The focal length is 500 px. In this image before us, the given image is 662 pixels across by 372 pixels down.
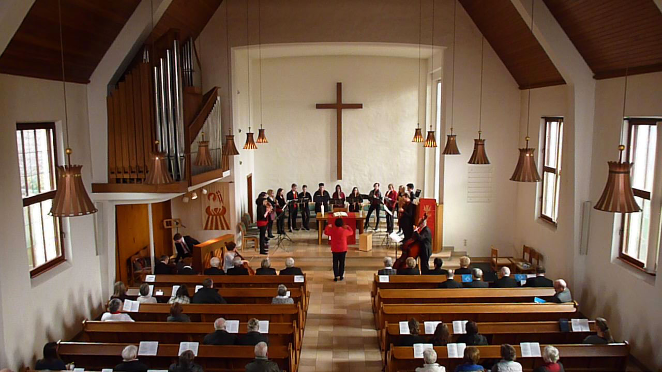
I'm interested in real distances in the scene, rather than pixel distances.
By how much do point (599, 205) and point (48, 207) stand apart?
7102mm

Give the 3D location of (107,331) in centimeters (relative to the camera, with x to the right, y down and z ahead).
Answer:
(-298, 195, 670)

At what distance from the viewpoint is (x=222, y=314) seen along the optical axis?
7.36 m

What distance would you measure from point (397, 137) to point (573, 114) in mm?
7044

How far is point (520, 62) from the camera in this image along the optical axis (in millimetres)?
10859

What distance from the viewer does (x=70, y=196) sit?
4672 millimetres

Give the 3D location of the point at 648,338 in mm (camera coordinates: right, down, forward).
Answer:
(4296, 2066, 6805)

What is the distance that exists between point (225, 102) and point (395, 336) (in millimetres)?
7485

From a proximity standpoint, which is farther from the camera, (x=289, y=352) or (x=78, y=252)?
(x=78, y=252)

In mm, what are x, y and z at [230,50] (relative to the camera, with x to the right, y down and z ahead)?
(-2378, -3209, 11898)

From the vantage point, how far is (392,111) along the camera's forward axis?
1520 centimetres

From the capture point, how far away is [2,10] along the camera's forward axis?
4902mm

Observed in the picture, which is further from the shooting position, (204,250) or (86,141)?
(204,250)

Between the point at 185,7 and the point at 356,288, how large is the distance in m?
6.60

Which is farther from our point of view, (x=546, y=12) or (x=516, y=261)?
(x=516, y=261)

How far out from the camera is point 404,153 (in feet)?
50.5

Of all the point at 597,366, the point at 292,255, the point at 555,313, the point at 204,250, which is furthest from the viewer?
the point at 292,255

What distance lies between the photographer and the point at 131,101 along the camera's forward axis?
27.7 ft

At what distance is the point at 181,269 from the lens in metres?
9.34

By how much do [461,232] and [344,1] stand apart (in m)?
6.17

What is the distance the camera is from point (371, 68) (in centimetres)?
1498

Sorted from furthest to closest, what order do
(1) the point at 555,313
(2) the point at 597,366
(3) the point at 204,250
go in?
1. (3) the point at 204,250
2. (1) the point at 555,313
3. (2) the point at 597,366

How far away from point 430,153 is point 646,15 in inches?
347
